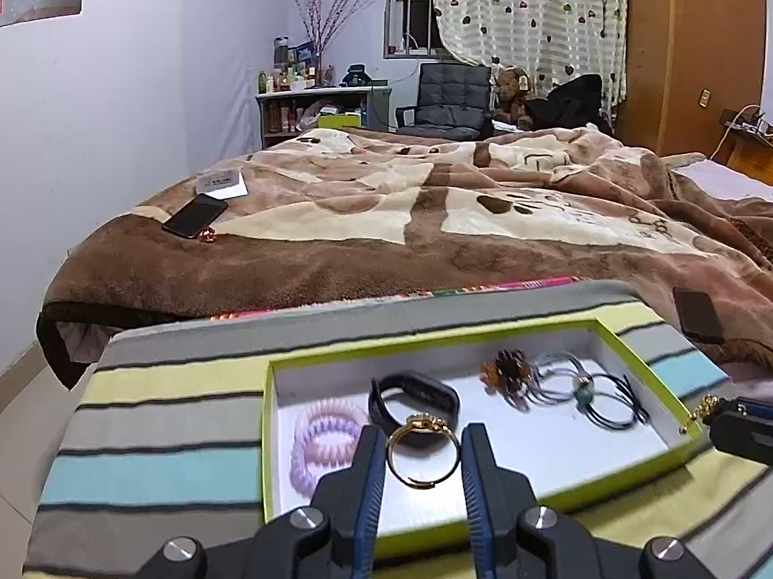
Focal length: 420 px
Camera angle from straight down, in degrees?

61

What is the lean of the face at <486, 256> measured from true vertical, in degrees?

80

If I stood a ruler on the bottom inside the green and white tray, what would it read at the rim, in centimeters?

3

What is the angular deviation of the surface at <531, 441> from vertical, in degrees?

89

